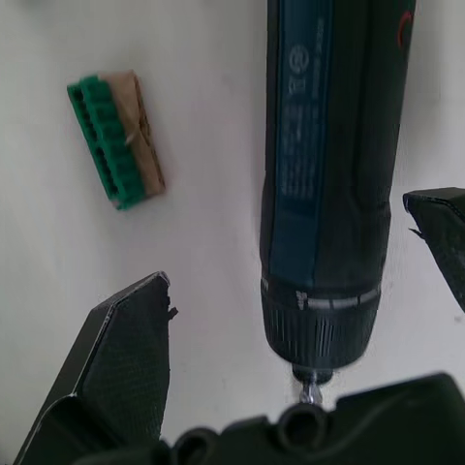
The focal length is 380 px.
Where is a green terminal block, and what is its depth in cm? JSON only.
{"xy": [90, 96], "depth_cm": 15.1}
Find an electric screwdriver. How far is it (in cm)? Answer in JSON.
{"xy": [337, 52], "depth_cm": 9.5}
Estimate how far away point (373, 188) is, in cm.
10.2
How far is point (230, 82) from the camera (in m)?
0.147
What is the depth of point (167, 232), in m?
0.178
